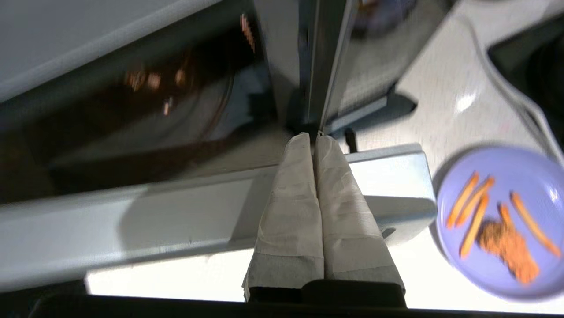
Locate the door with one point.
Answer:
(176,212)

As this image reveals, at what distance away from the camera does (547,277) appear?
0.333 m

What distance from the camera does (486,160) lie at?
1.165 ft

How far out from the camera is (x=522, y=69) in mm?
362

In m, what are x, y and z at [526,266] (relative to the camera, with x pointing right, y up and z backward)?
(0.293, -0.128, -0.337)

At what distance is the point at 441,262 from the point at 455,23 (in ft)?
1.062

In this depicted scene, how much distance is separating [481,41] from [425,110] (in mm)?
122

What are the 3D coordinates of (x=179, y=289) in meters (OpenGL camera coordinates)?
(-0.139, -0.174, -0.381)

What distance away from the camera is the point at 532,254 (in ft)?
1.114

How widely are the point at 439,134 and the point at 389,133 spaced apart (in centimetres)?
6.6

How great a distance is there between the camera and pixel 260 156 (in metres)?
0.394

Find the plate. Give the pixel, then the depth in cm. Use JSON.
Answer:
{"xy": [524, 172], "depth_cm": 34.9}

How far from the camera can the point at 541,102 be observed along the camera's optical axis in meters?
0.356

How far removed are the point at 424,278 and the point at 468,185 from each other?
0.428 feet

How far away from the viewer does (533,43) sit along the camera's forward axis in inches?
14.10

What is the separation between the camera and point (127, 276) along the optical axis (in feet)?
1.255
